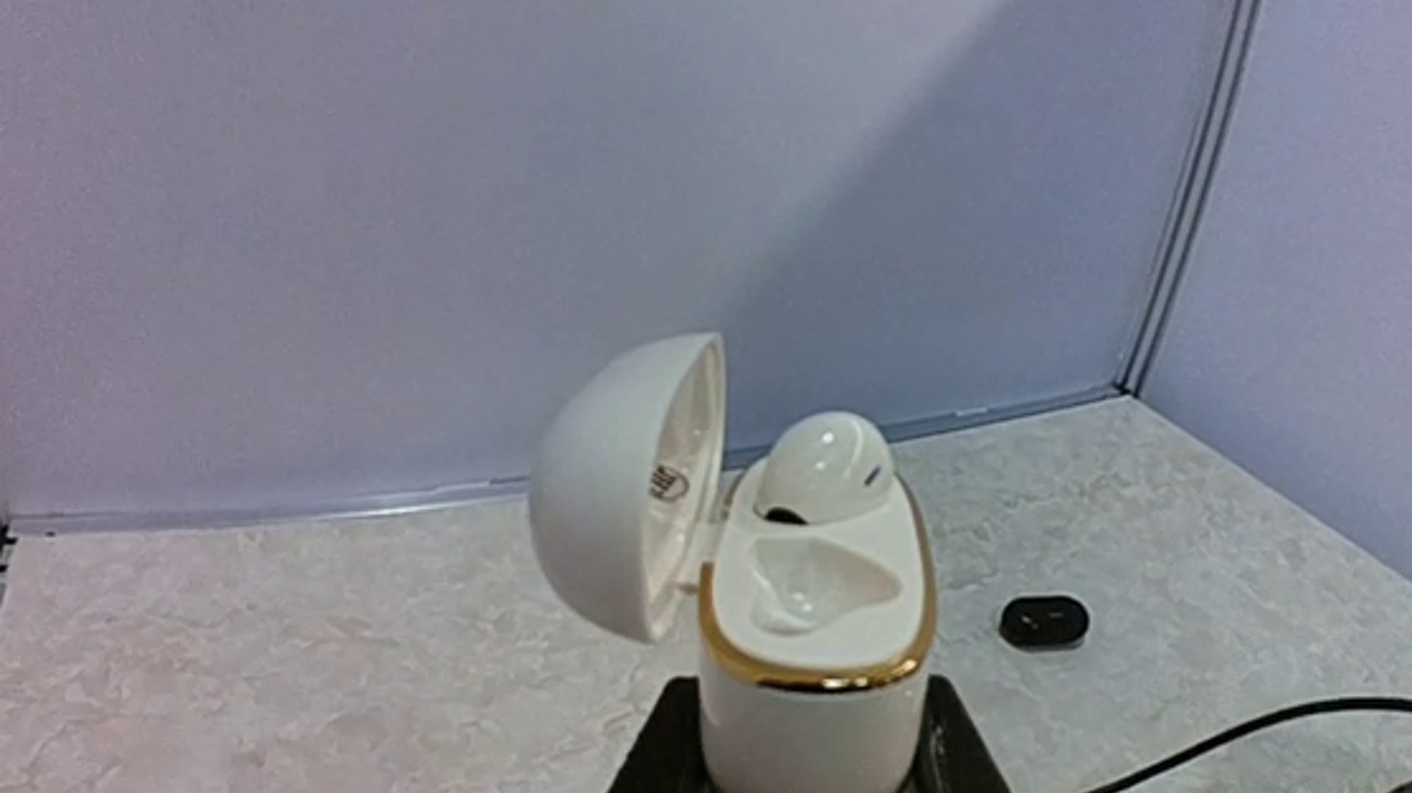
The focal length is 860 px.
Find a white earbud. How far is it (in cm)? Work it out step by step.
Position in the image: (830, 472)
Edge pixels: (766, 468), (893, 468)
Apparent size = 893 - 766 = 127 px
Physical size ≈ 1.3 cm
Depth = focal length × physical size / apparent size = 860 × 1.3 / 127 = 8.8 cm
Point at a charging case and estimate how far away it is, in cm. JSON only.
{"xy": [815, 611], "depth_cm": 7.1}
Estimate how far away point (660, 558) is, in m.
0.076
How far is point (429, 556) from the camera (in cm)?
52.0
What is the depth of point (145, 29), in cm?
38.7
